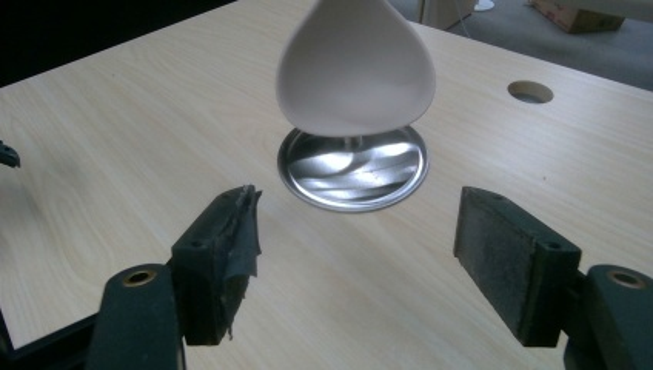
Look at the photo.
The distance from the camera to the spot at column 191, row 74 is 461 millimeters.
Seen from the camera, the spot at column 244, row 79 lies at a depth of 445 millimeters.
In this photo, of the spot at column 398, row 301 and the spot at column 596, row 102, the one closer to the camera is the spot at column 398, row 301.
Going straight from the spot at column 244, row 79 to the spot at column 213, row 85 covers 41 millimeters.
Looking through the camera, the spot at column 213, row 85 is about 437 millimeters away.
